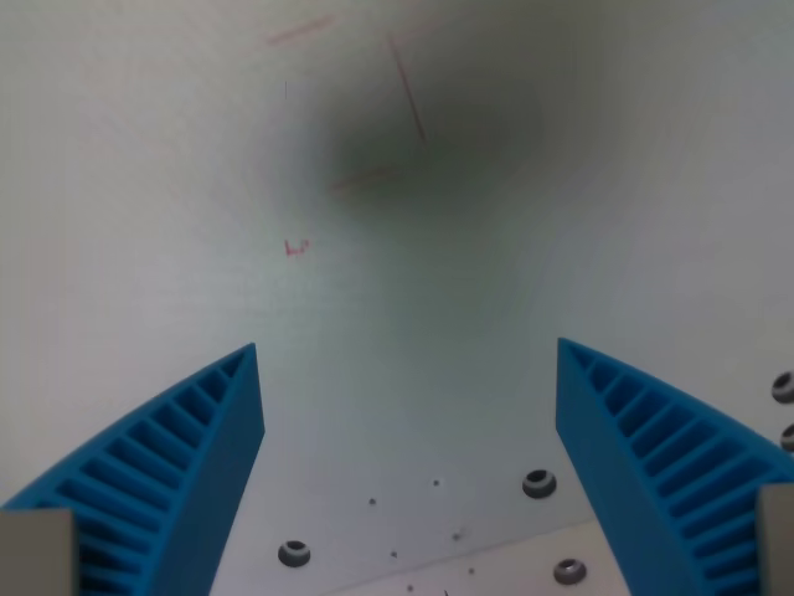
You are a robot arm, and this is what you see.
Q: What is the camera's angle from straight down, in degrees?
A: roughly 20 degrees
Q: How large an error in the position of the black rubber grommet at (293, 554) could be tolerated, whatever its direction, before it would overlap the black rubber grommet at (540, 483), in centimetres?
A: roughly 12.0 cm
